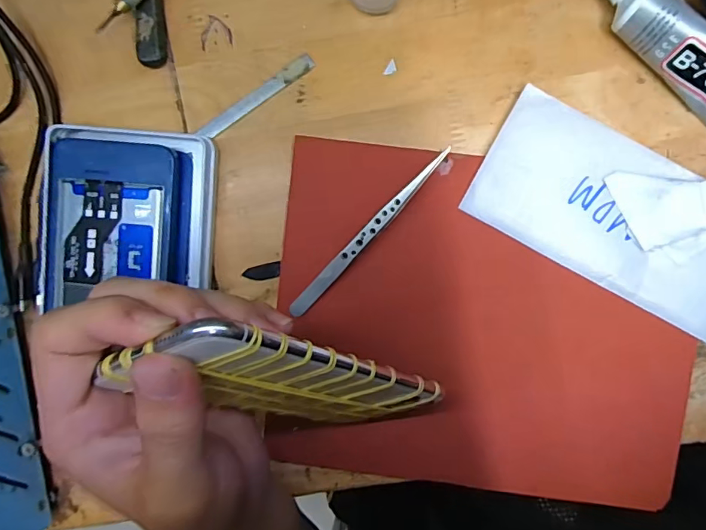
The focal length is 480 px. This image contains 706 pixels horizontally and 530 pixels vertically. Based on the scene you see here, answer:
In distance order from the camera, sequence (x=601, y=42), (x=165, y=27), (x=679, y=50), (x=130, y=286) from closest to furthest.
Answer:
(x=130, y=286) → (x=679, y=50) → (x=601, y=42) → (x=165, y=27)

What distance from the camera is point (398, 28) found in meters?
0.279

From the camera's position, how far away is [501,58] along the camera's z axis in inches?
10.77

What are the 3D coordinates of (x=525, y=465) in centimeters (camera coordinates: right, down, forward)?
(10.6, 12.3, 28.4)

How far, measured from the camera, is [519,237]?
271mm

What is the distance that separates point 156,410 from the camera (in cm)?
16.6

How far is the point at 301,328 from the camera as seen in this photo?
0.292 meters

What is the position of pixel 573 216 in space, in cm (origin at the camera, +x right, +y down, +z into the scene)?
(12.7, -2.8, 26.6)

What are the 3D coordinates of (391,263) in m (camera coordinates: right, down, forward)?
(0.023, -0.001, 0.284)

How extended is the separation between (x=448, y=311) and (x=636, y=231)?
0.381 ft

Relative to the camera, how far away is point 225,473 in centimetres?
20.0

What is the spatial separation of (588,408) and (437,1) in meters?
0.255

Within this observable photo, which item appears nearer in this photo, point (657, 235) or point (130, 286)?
point (130, 286)

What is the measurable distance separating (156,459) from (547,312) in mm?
213

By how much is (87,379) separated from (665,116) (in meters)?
0.318

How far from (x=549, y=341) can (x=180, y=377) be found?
8.16 inches

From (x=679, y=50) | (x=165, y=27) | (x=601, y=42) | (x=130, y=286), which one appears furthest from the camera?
(x=165, y=27)

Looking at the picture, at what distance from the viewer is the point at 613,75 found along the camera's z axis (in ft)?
0.877

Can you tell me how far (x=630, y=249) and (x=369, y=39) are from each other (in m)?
0.196

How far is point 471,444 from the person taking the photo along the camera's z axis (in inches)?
11.33

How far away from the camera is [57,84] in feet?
1.024

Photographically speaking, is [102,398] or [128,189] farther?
[128,189]

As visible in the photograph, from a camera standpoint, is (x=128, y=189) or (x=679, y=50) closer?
(x=679, y=50)
